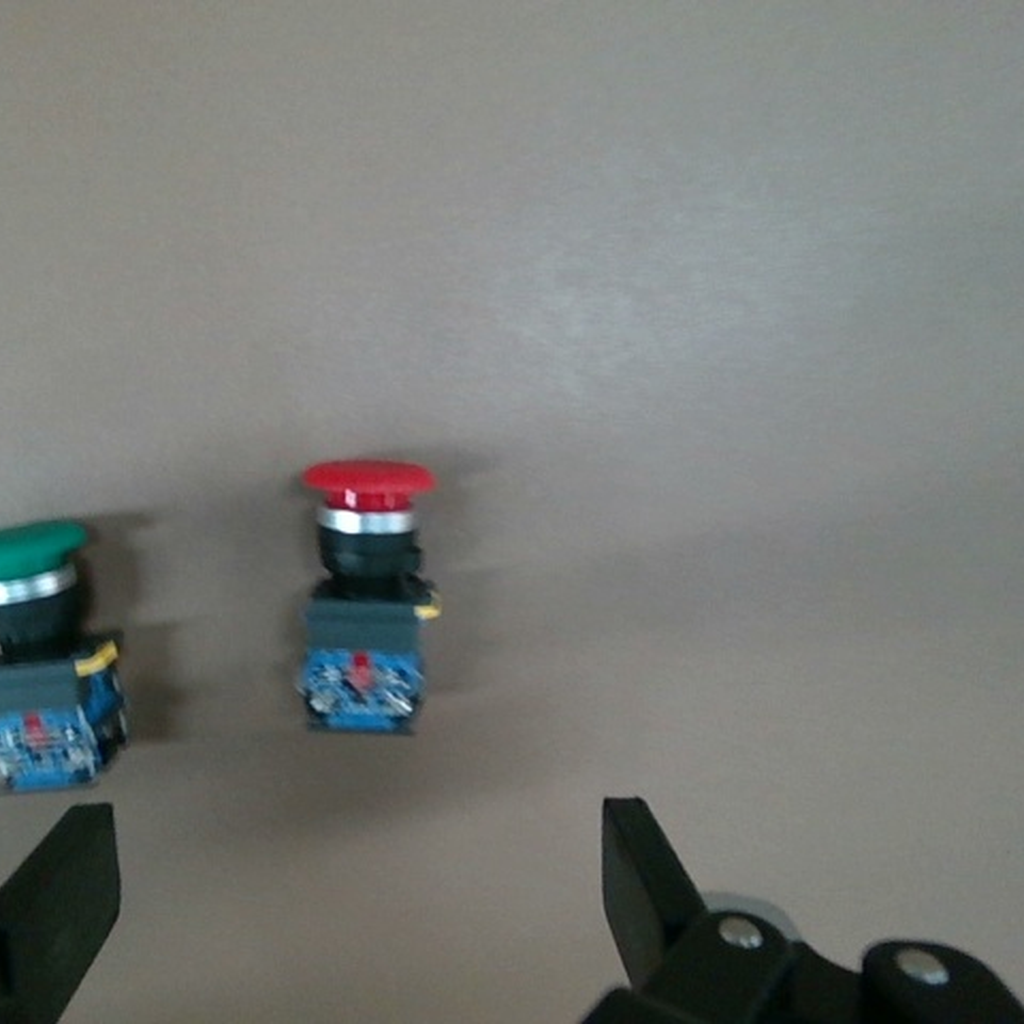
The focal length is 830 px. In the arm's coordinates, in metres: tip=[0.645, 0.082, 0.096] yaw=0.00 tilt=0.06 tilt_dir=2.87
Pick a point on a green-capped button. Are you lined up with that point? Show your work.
Green-capped button: at (39, 662)
Where the gripper would land: (391, 690)
Gap right in the picture ≈ -0.106 m
Gap up in the picture ≈ 0.008 m
Picture right, in the arm's axes = (cos(yaw), sin(yaw)) = (cos(0.00), sin(0.00)) = (1.000, 0.000)
Picture up, in the arm's axes = (-sin(yaw), cos(yaw)) = (0.000, 1.000)
Move = gap right · picture right + gap up · picture up = -0.106 · (1.000, 0.000) + 0.008 · (0.000, 1.000) = (-0.106, 0.008) m
New position = tip + move = (0.645, 0.082) + (-0.106, 0.008) = (0.539, 0.090) m
Length of the move = √((-0.106)² + 0.008²) = 0.106 m
Lined up (within 0.02 m)? 0.106 ≥ 0.02, so no
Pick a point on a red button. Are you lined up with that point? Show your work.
Red button: at (365, 619)
Where the gripper would land: (391, 690)
Gap right in the picture ≈ -0.007 m
Gap up in the picture ≈ 0.022 m
Picture right, in the arm's axes = (cos(yaw), sin(yaw)) = (cos(0.00), sin(0.00)) = (1.000, 0.000)
Picture up, in the arm's axes = (-sin(yaw), cos(yaw)) = (0.000, 1.000)
Move = gap right · picture right + gap up · picture up = -0.007 · (1.000, 0.000) + 0.022 · (0.000, 1.000) = (-0.007, 0.022) m
New position = tip + move = (0.645, 0.082) + (-0.007, 0.022) = (0.638, 0.104) m
Length of the move = √((-0.007)² + 0.022²) = 0.023 m
Lined up (within 0.02 m)? 0.023 ≥ 0.02, so no
